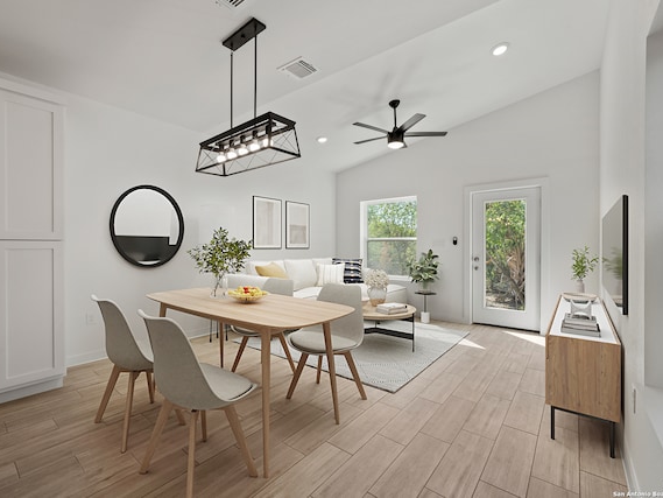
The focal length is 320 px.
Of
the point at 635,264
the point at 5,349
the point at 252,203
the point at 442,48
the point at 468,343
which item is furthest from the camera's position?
the point at 252,203

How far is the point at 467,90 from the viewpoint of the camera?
3.97 metres

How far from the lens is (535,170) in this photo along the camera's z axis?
4.29 metres

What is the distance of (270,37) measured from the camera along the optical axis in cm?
256

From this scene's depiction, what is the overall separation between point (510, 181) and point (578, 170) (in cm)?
76

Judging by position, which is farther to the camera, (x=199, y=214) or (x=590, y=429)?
(x=199, y=214)

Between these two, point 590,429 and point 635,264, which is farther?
point 590,429

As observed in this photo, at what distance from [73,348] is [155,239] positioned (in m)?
1.33

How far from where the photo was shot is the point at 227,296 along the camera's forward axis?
2668 millimetres

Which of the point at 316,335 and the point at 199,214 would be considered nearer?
the point at 316,335

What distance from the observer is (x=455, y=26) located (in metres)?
2.84

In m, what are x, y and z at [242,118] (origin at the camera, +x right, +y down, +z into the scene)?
(-1.05, -1.55, 3.87)

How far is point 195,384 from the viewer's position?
1.48 meters

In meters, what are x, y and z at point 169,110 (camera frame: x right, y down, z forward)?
(-1.79, -1.54, 3.62)

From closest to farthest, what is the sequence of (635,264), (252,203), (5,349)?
1. (635,264)
2. (5,349)
3. (252,203)

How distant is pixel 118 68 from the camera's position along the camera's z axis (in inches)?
112

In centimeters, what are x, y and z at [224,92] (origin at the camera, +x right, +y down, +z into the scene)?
(-109, -159, 331)

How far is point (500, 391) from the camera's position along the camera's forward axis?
266cm

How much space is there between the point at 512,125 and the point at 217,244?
430 centimetres

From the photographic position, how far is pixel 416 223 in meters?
5.48

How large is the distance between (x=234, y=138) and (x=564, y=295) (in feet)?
12.3

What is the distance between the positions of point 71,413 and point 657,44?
3939 mm

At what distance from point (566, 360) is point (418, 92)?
10.8ft
